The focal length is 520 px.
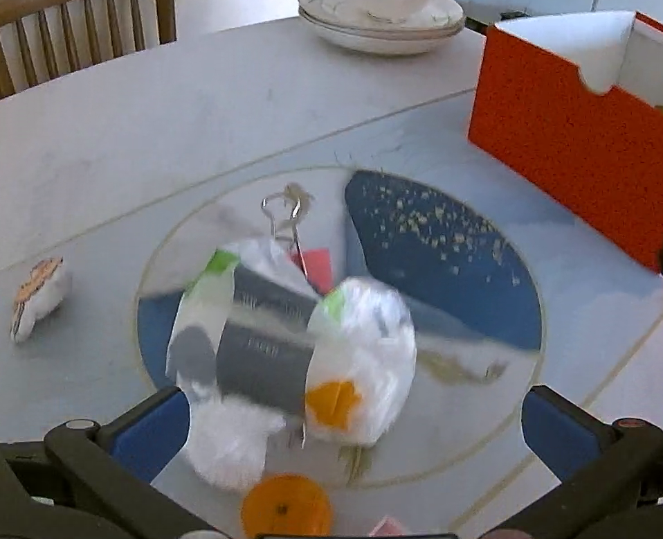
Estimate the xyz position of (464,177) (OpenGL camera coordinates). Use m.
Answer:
(0.106, 0.074, -0.400)

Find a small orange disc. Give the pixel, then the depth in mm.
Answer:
[284, 506], 193 mm

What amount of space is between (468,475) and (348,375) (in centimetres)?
8.1

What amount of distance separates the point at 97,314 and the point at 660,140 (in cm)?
37.5

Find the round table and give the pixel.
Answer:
(100,166)

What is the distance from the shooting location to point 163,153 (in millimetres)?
413

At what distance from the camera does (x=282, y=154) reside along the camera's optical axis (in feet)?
1.356

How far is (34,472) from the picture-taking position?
8.1 centimetres

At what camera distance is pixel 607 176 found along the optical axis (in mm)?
332

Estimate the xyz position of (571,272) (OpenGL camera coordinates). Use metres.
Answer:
(0.163, -0.002, -0.327)

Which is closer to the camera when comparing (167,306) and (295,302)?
(295,302)

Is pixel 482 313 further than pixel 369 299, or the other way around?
pixel 482 313

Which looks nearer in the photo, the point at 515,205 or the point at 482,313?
the point at 482,313

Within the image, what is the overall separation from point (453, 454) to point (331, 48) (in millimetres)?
487

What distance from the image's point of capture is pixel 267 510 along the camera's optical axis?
19.3cm

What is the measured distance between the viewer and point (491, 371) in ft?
0.894

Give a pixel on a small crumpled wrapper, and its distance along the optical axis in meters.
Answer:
(41,298), 0.261 meters

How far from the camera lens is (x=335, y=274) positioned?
32.3 cm

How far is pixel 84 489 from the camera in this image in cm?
7.4

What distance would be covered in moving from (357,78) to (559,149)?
240mm
